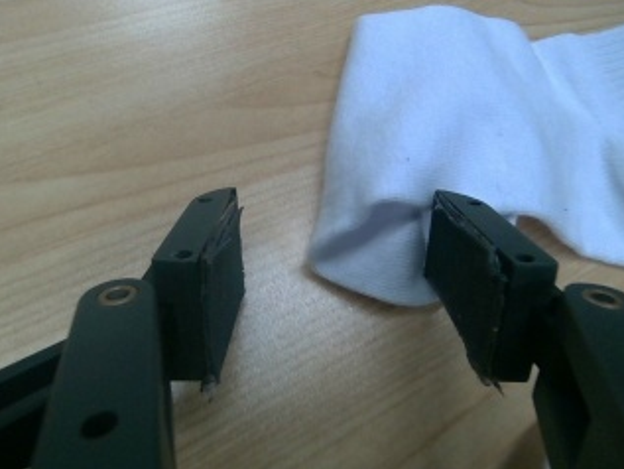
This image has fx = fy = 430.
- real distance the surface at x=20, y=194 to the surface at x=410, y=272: 10 centimeters.
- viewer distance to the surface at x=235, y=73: 13 centimeters.
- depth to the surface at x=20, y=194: 11 centimeters.
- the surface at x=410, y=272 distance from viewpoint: 11 centimeters.
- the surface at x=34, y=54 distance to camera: 13 centimeters.
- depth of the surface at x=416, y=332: 11 centimeters.
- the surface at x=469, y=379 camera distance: 10 centimeters.
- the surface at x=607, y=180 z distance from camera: 13 centimeters.
